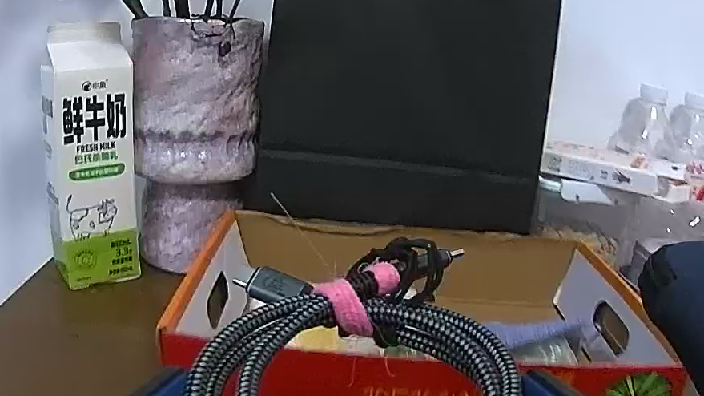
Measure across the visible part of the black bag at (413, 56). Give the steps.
Physical span ≈ 24.4 cm
Edges: (270, 37), (551, 75)
Span in pixels = sqrt((551 - 270)^2 + (75 - 37)^2) = 284 px
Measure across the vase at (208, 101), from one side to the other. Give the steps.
Physical span ≈ 11.0 cm
Edges: (134, 101), (257, 101)
Span in pixels = 257 - 134 = 123 px
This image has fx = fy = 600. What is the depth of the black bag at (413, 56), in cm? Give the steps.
Depth = focal length * physical span / span in pixels = 600 * 24.4 / 284 = 51.5 cm
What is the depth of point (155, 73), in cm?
48.0
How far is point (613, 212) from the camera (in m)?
0.54
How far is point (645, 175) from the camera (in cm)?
49.5
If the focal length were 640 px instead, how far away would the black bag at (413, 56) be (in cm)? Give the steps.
Depth = focal length * physical span / span in pixels = 640 * 24.4 / 284 = 55.0 cm
